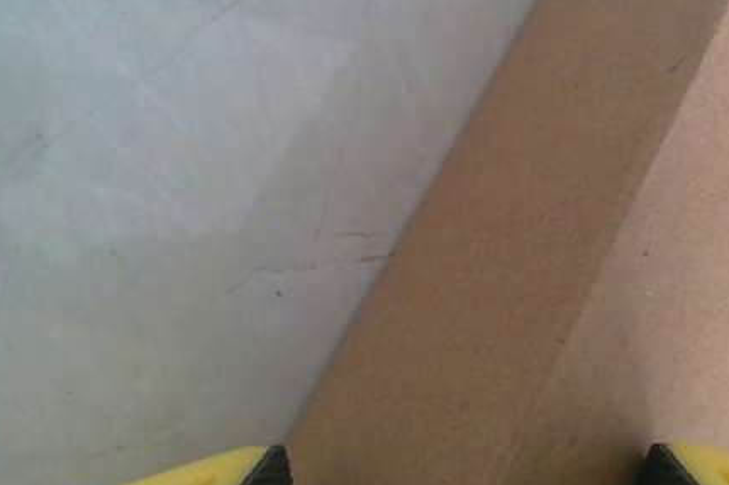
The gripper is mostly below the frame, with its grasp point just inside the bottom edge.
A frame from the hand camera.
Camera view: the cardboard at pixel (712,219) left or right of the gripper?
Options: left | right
right
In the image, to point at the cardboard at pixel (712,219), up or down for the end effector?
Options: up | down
up
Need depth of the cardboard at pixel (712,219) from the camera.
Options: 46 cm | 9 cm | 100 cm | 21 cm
9 cm
